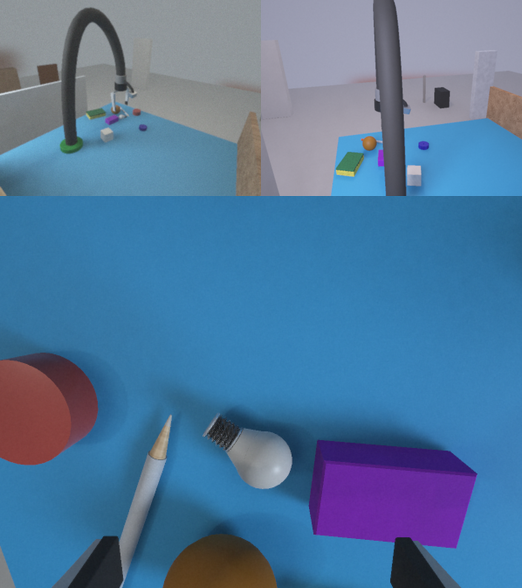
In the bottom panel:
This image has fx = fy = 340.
(1) Under 3.6 cm from my fingertips to the pen? Reply YES or NO.
Solution: NO
(2) Calculate the gripper-frame translation, excluding approach, that aligns the gripper with the bulb.
Solution: left: 0.2 cm; up: 1.7 cm
(3) Left or right of the claw is the ball?
Solution: left
(4) How far to go forward till I'm level with the ball?
Solution: roughly 2.9 cm
(5) How far does the hand need to go straight ahead to be even with the bulb?
Solution: roughly 4.7 cm
